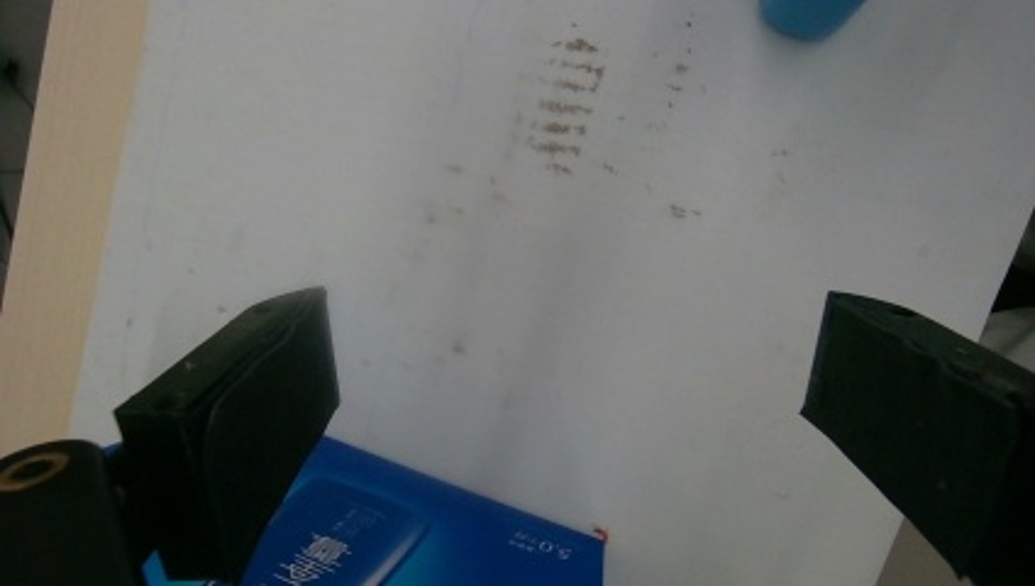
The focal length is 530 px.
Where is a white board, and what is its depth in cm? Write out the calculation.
Location: (577, 186)
Endpoints: (98, 293), (992, 293)
Apparent size = 992 - 98 = 894 px
Real size ≈ 52.0 cm
Distance from the camera = focal length × real size / apparent size = 530 × 52.0 / 894 = 30.8 cm
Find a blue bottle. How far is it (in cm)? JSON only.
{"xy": [809, 23], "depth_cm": 25.1}
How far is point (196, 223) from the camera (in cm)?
33.1
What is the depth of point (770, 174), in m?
0.275
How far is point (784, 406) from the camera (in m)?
0.282
